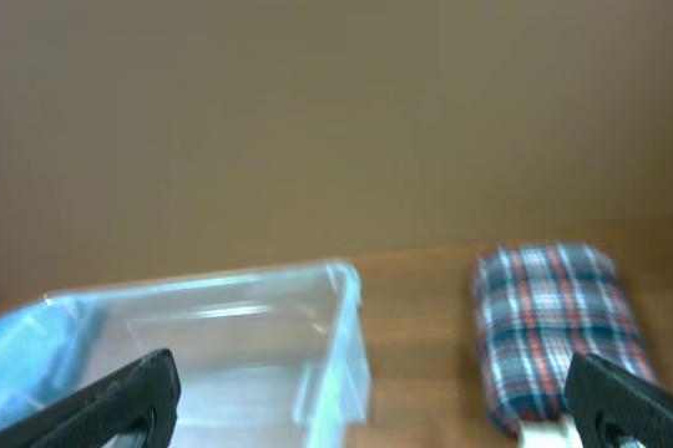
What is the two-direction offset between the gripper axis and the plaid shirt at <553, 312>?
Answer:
Right: 0.16 metres and down: 0.17 metres
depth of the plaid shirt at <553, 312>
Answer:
0.39 metres
